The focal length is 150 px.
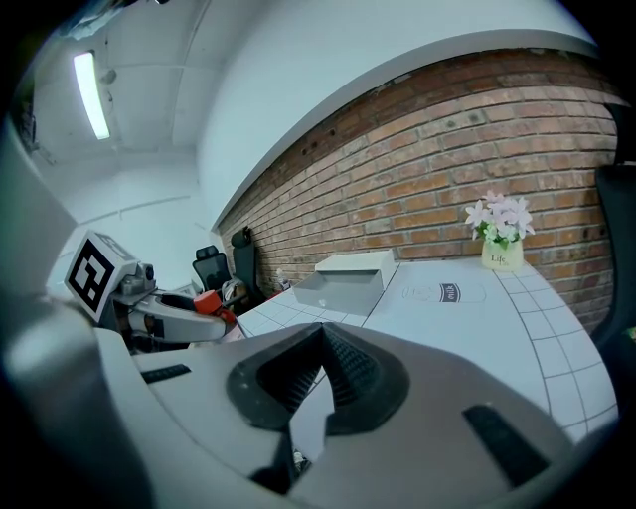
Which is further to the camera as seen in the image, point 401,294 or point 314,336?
point 401,294

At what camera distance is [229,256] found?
2.380 meters

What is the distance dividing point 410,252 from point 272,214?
93.7 cm

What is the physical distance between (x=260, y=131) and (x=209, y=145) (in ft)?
4.774

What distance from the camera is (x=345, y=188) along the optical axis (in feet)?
2.095

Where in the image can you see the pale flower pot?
[502, 257]

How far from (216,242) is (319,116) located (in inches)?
111.54

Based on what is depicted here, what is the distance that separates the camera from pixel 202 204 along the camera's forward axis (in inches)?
91.30

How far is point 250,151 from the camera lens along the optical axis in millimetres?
814

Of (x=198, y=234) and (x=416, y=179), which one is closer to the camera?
(x=416, y=179)

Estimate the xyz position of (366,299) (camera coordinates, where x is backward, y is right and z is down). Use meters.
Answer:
(-0.310, 0.100, 0.105)

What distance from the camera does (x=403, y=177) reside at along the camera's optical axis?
1.544 ft

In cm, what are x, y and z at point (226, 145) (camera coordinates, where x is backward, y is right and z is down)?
(-105.5, -84.8, -95.4)

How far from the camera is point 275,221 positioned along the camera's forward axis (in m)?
1.076

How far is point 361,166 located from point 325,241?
40.8cm

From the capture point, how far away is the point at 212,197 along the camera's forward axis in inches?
67.14

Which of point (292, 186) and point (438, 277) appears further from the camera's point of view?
point (292, 186)

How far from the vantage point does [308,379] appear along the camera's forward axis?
0.077 m
